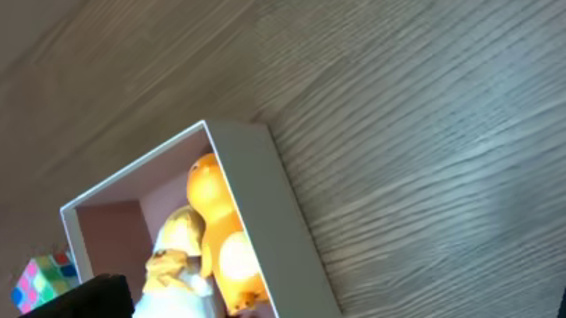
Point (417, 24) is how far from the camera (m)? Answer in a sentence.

Its depth is about 0.369m.

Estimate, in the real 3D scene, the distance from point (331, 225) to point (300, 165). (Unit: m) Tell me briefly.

~0.063m

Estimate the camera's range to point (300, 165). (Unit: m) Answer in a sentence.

I'd estimate 0.429m.

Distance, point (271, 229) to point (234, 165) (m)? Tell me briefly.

Somewhere around 0.060m.

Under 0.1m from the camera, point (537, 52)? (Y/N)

N

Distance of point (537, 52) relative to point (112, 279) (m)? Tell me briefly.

Around 0.336m.

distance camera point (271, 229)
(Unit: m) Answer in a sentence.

That's 0.377m.

